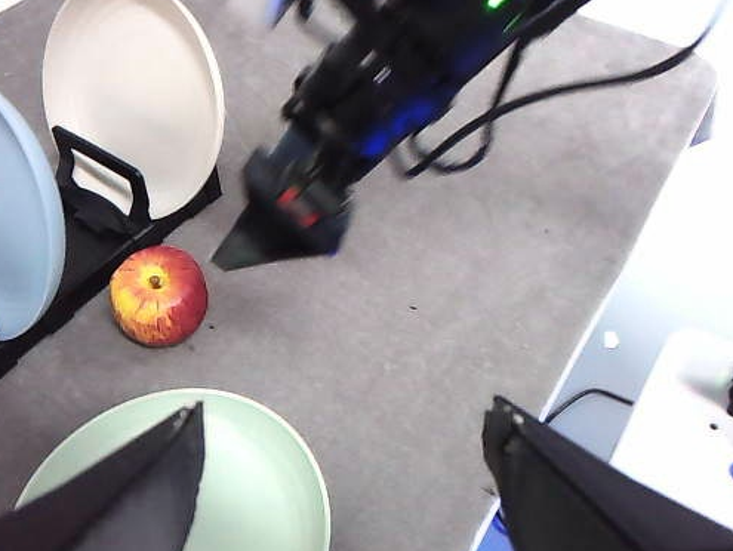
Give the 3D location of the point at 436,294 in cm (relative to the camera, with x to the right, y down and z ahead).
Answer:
(6.0, 1.6, 58.0)

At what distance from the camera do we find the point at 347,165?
374 millimetres

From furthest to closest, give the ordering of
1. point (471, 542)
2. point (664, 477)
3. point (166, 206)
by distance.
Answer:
point (166, 206), point (664, 477), point (471, 542)

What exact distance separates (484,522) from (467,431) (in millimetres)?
67

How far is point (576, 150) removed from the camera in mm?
709

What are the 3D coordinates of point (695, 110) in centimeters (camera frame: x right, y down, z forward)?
(36.2, -18.2, 76.0)

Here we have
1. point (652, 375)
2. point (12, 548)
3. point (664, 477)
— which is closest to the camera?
point (12, 548)

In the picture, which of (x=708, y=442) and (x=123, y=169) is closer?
(x=708, y=442)

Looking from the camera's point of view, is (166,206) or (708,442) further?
(166,206)

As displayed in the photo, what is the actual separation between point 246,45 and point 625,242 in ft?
1.583

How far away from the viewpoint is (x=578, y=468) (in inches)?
3.94

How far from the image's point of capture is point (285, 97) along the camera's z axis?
0.741 meters

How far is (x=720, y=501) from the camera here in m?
0.466

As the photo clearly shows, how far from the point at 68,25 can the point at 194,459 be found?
569mm

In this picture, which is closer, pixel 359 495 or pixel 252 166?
pixel 252 166

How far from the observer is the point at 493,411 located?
128 millimetres

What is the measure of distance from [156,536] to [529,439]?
0.061m

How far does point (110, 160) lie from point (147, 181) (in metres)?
0.041

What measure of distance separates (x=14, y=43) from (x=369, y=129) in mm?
618

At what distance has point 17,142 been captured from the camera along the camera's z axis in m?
0.454

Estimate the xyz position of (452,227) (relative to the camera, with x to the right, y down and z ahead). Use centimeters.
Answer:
(8.0, -4.5, 63.0)

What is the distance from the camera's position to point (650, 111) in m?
0.755

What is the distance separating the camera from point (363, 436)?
49.2 cm
